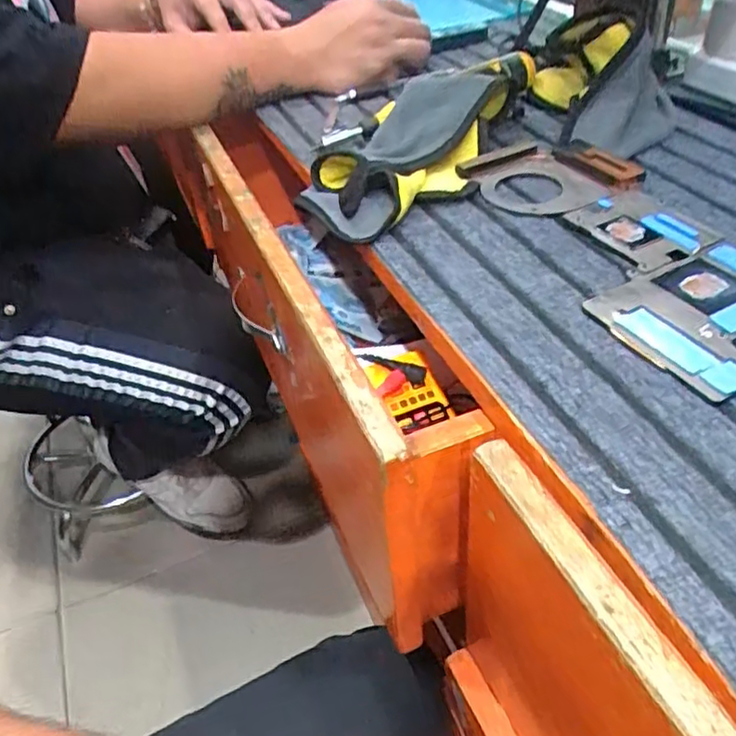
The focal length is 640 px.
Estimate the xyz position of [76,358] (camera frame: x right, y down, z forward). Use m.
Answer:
(-0.329, -0.010, 0.732)

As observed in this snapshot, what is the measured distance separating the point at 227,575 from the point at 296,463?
255 millimetres

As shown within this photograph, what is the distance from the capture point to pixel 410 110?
20.44 inches

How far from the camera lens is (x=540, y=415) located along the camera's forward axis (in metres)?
0.312

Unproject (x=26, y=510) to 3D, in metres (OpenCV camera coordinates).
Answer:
(-0.651, 0.271, 1.235)

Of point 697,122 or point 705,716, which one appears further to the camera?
point 697,122

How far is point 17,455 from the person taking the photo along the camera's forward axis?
1324 millimetres

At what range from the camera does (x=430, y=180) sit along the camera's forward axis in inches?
19.43

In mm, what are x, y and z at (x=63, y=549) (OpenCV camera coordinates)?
(-555, 332, 1180)

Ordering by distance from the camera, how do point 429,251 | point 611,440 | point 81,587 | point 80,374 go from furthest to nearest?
point 81,587
point 80,374
point 429,251
point 611,440

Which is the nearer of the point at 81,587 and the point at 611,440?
the point at 611,440

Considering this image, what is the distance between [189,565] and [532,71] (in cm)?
98.0

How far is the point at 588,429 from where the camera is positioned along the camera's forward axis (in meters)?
0.305

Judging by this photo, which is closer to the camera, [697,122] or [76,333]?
[697,122]

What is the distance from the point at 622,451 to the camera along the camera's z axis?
29.3 centimetres

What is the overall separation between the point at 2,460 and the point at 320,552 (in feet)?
2.289

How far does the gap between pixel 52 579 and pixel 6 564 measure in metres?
0.103

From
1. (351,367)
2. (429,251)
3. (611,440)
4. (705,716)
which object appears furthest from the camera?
(429,251)

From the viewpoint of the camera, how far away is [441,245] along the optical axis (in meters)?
0.439

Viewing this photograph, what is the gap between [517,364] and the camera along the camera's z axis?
1.110ft

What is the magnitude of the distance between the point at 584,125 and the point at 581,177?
0.215ft

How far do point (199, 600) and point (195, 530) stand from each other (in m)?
0.123

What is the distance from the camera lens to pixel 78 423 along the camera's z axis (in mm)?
1275
